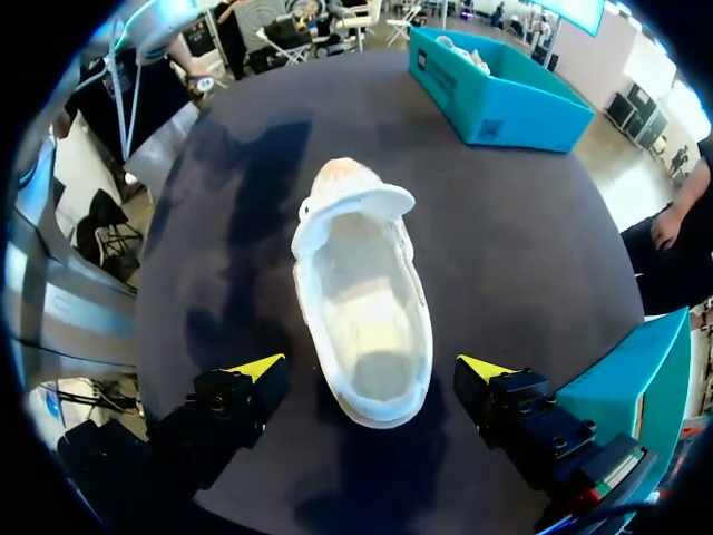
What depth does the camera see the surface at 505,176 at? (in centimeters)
The depth is 31.5 centimeters.
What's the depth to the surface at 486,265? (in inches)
I'd say 10.5 inches.
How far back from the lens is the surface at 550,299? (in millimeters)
I'd say 248 millimeters.
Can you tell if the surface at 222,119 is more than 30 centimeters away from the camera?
Yes.
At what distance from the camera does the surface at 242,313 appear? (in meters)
That's 0.258 meters.
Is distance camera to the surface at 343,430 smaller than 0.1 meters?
No.
